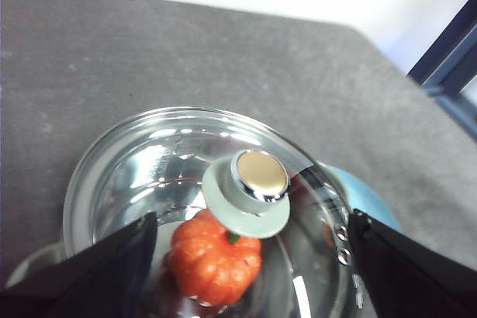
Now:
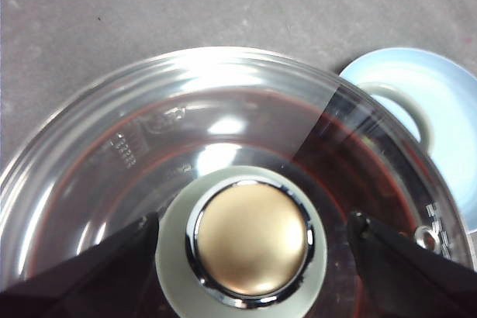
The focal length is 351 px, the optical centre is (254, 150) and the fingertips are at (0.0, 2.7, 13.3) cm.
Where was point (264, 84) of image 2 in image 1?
[260, 145]
